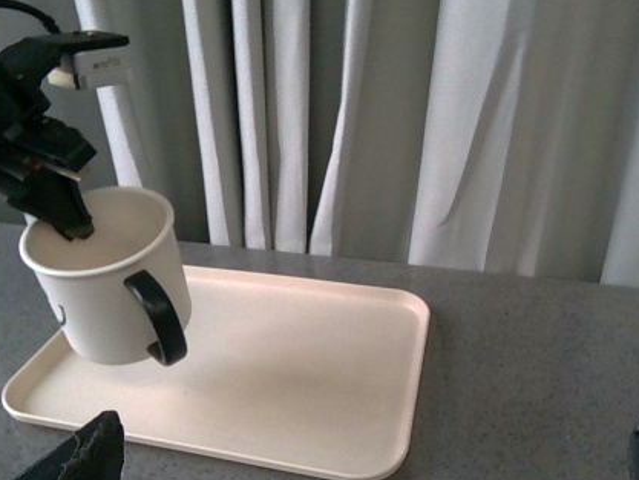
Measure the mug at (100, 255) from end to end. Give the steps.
Physical size ≈ 11.7 cm
Endpoints: (88, 192), (121, 362)
Size in the image = √((121 - 88)² + (362 - 192)²) = 173 px
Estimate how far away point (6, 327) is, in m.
0.555
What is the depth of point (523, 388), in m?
0.478
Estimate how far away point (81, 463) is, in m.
0.083
